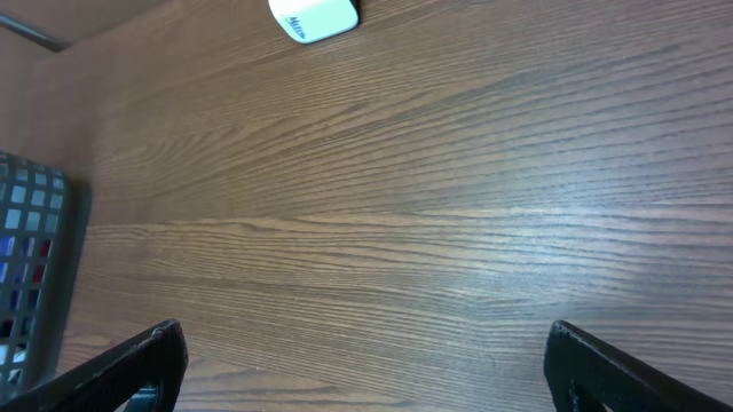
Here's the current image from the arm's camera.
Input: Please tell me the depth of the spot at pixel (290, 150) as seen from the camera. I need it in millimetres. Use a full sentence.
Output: The distance from the camera to the spot at pixel (290, 150) is 429 millimetres.
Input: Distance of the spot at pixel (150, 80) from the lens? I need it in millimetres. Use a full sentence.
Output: The depth of the spot at pixel (150, 80) is 596 millimetres.
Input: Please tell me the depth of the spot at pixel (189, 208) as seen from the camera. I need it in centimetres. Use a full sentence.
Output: The distance from the camera to the spot at pixel (189, 208) is 48.9 centimetres.
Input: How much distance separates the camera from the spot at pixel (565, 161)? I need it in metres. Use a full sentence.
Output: The estimated depth of the spot at pixel (565, 161) from the camera is 0.294 metres.
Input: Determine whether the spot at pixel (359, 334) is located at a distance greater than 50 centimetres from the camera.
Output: Nope
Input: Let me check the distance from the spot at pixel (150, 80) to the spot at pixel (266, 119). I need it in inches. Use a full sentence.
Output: The vector from the spot at pixel (150, 80) to the spot at pixel (266, 119) has a length of 11.1 inches.
